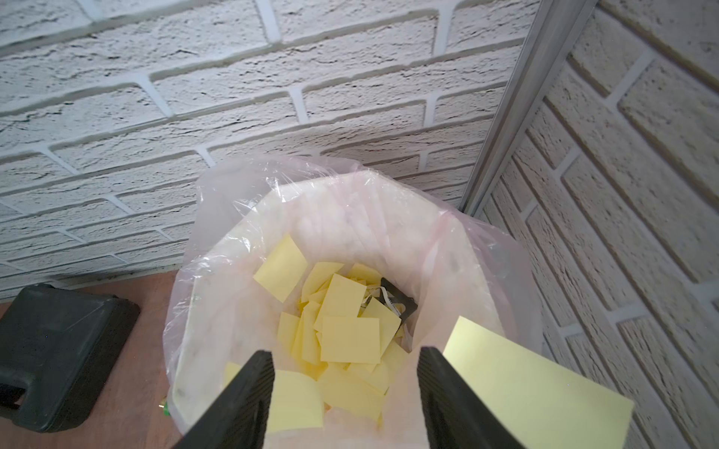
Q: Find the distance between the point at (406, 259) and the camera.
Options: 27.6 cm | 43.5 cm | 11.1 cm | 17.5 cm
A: 27.6 cm
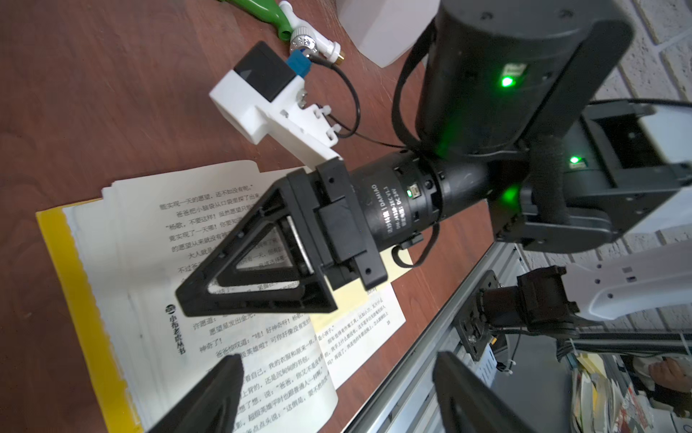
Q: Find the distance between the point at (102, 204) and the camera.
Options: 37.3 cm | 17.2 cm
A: 17.2 cm
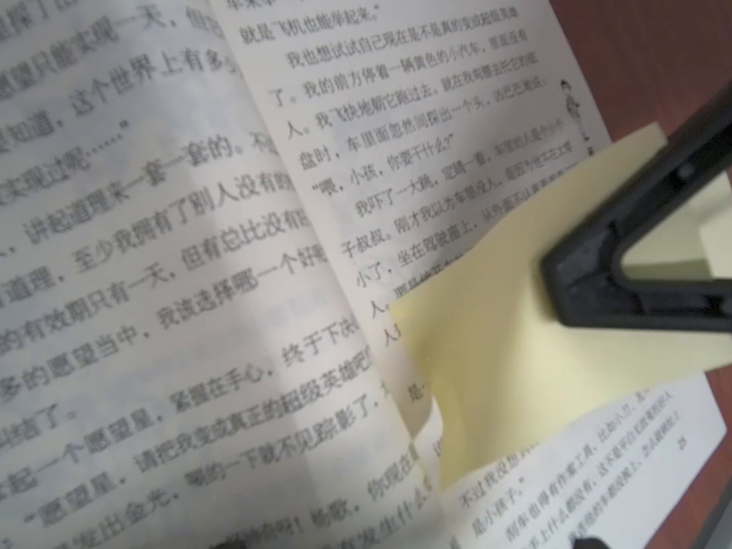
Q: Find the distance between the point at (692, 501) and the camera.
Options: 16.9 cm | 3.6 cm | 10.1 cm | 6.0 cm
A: 16.9 cm
